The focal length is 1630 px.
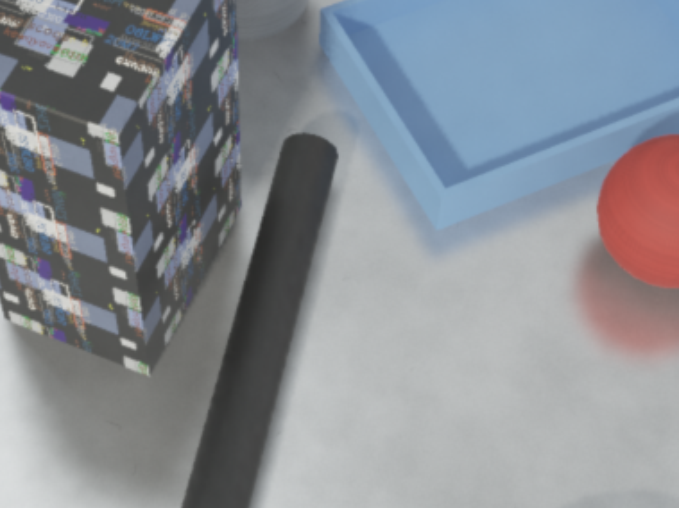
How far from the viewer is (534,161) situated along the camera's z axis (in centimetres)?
68.8

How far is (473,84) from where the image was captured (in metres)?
0.735

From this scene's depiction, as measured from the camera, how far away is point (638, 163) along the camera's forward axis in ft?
2.144

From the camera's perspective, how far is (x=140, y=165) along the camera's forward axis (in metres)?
0.549

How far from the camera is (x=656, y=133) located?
0.717 metres
